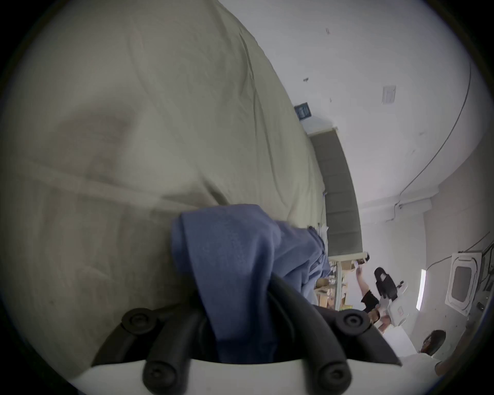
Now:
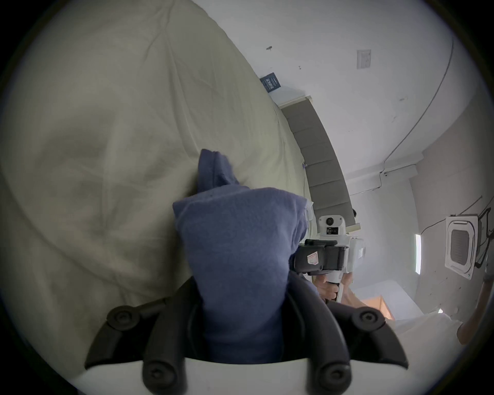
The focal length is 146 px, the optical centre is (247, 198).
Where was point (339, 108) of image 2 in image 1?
[362, 140]
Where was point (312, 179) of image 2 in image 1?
[330, 206]
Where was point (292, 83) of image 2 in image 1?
[321, 114]
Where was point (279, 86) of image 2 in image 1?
[310, 115]
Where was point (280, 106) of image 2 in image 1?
[308, 134]
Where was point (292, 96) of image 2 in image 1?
[321, 125]
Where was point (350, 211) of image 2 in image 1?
[359, 240]
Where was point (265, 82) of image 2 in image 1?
[298, 111]
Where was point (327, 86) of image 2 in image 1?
[353, 119]
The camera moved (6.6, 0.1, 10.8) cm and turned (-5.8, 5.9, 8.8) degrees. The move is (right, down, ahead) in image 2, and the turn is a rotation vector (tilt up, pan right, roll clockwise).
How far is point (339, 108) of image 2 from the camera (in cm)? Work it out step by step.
Match in image 1: (362, 140)
Lens distortion: too large to triangulate
Estimated depth ≈ 124.3 cm
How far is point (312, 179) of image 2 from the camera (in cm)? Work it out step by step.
Match in image 1: (330, 206)
Lens distortion: too large to triangulate
Estimated depth ≈ 96.7 cm
